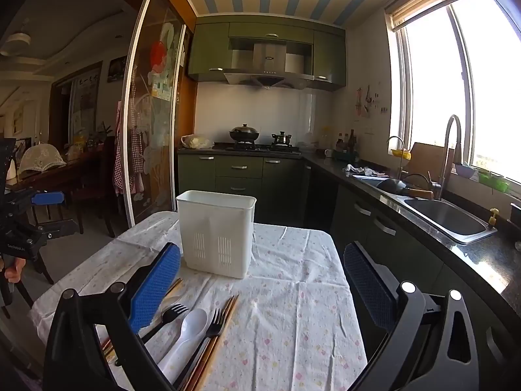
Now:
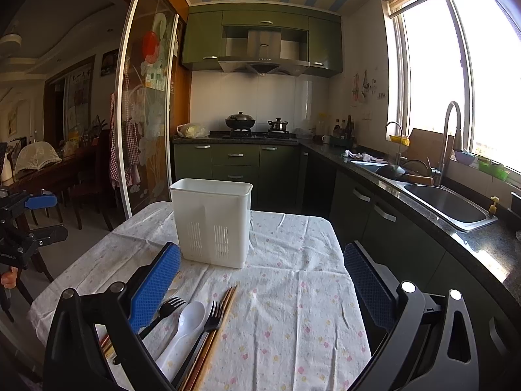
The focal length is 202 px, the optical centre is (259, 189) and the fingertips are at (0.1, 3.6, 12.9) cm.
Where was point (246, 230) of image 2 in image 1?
[248, 242]
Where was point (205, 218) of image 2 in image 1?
[209, 229]
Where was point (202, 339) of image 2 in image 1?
[204, 344]
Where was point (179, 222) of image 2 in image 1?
[184, 232]
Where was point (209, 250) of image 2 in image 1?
[212, 260]
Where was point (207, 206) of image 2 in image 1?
[212, 218]
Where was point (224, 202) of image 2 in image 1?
[228, 215]
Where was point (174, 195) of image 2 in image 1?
[180, 207]
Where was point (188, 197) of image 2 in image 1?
[193, 209]
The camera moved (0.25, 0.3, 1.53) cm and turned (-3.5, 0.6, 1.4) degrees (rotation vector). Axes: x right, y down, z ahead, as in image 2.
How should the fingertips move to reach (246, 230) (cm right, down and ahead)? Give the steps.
Same point in image 1: (248, 242)
Lens distortion: small
Corrected for the turn = (248, 242) rotated by (3.5, -0.6, -1.4) degrees = (247, 229)
Disparity in x = 247 - 246 = 1 px, too small to triangulate
Depth by eye ≈ 35.2 cm
Right of the camera = (x - centre x) × depth / focal length = (246 - 259) × 35.2 / 202 = -2.3 cm
Down from the camera = (y - centre y) × depth / focal length = (230 - 189) × 35.2 / 202 = 7.1 cm
Offset = (right, down, depth) - fingertips = (-2.3, 7.1, 35.2) - (0.1, 3.6, 12.9) = (-2.4, 3.5, 22.3) cm
Between the fingers? no
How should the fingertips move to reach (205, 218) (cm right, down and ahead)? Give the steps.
Same point in image 1: (209, 229)
Lens distortion: small
Corrected for the turn = (209, 229) rotated by (3.5, -0.6, -1.4) degrees = (208, 218)
Disparity in x = 208 - 205 = 3 px, too small to triangulate
Depth by eye ≈ 33.6 cm
Right of the camera ≈ -9.3 cm
Down from the camera ≈ 4.9 cm
Offset = (right, down, depth) - fingertips = (-9.3, 4.9, 33.6) - (0.1, 3.6, 12.9) = (-9.4, 1.3, 20.7) cm
Between the fingers? no
